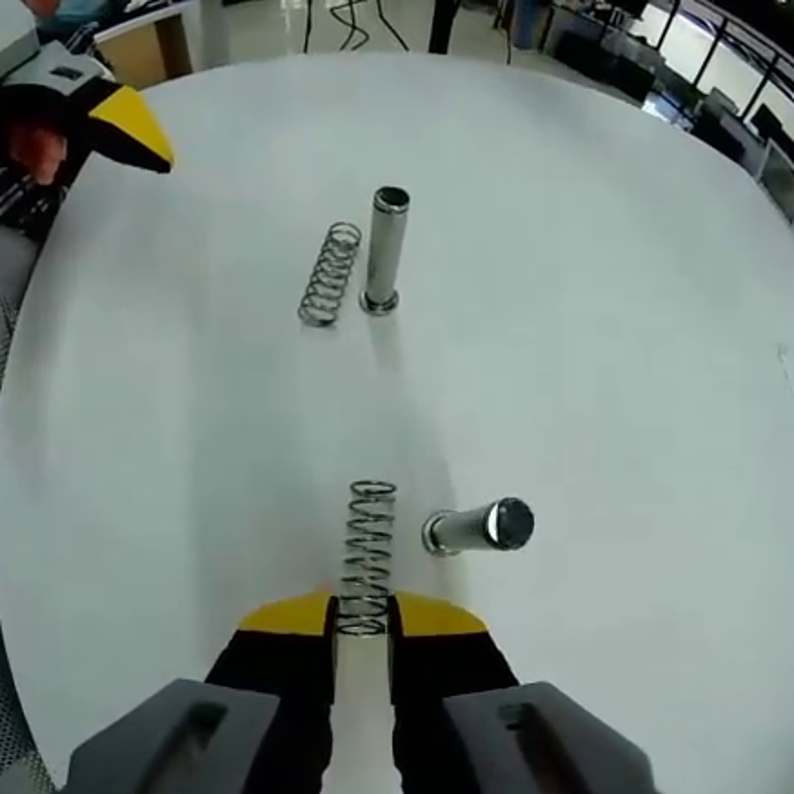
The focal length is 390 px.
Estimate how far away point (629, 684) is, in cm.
10.7
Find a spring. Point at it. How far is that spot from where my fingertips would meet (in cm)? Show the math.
Where the fingertips would meet: pixel (360, 605), depth ≈ 12.5 cm
Spring: pixel (371, 535), depth ≈ 13.0 cm
Ahead = object depth - fingertip depth = 13.0 - 12.5 = 0.5 cm
Right of the fingertips ≈ 0.4 cm
Down from the fingertips ≈ -2.5 cm
Total distance = √(ahead² + right² + down²) = √(0.5² + 0.4² + (-2.5)²) = 2.6 cm
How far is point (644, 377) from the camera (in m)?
0.15
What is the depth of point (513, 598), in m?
0.12
